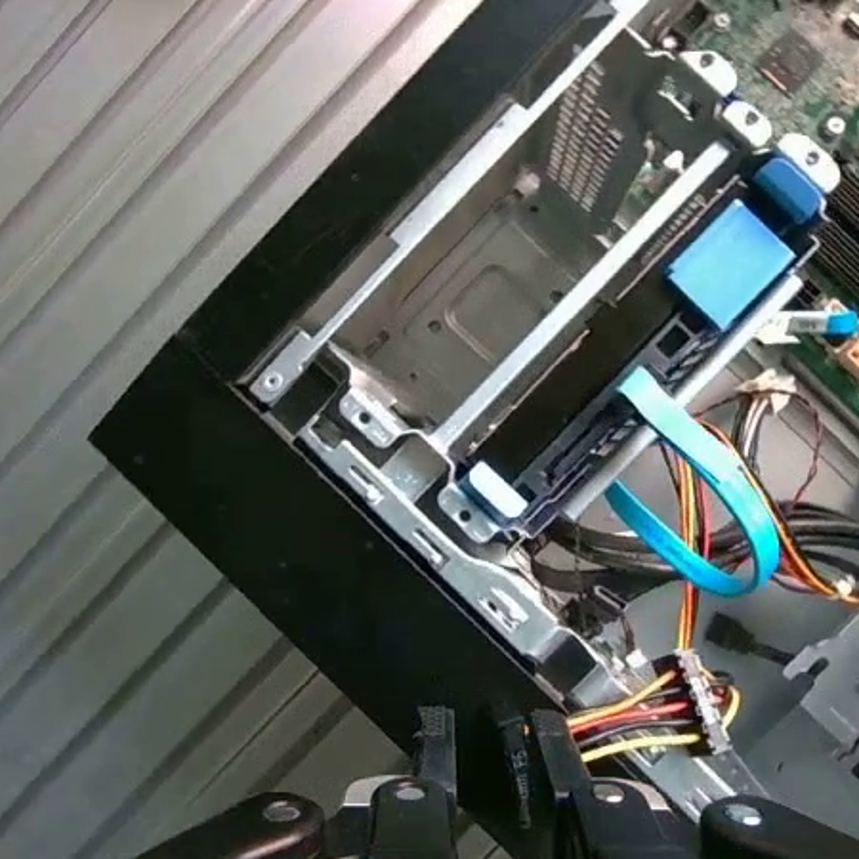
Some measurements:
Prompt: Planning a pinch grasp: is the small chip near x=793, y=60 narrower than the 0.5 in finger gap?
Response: no

